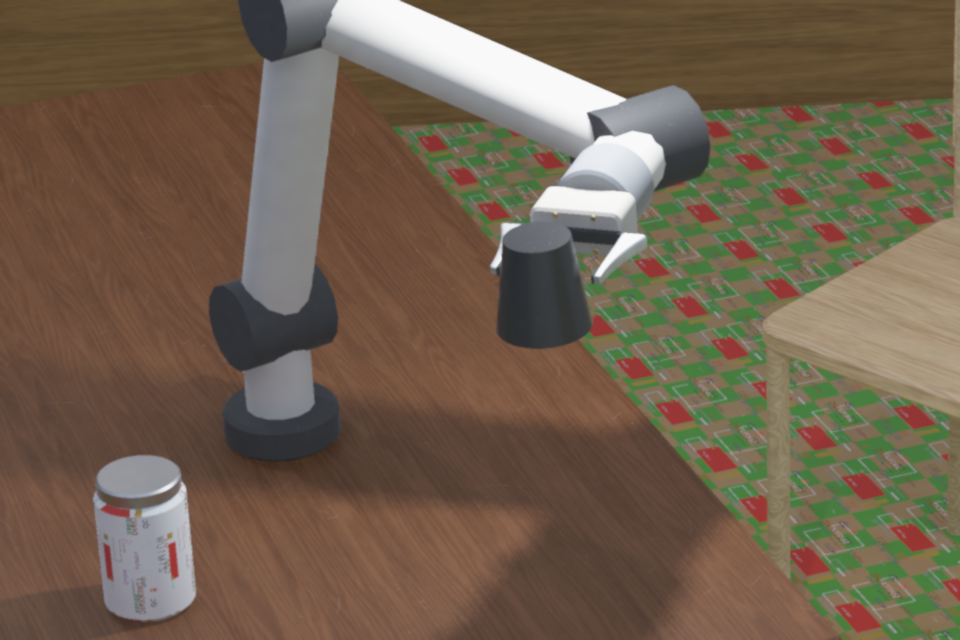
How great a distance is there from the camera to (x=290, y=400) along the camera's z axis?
324.7 cm

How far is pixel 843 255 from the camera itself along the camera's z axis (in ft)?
17.48

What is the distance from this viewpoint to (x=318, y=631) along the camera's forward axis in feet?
9.74

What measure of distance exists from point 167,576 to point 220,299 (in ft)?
1.14

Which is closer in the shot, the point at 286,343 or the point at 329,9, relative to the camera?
the point at 329,9

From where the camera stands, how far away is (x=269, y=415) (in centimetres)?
325.2

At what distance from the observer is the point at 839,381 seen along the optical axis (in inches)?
194.68

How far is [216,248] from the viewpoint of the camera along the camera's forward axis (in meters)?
3.69

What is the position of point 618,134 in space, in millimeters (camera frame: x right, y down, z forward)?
(121, -161, 2933)

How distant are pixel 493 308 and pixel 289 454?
374 mm

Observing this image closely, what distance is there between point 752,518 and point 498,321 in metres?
1.87

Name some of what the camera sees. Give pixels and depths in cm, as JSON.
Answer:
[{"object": "jar", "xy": [144, 538], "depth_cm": 295.1}]

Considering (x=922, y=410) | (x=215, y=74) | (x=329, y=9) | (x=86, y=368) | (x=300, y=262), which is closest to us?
(x=329, y=9)

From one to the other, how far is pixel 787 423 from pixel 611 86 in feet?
5.86

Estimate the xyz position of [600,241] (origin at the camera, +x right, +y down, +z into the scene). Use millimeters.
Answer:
(101, -66, 2835)

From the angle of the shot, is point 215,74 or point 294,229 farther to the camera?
point 215,74

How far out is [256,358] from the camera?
10.489ft

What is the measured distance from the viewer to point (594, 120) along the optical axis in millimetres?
2950
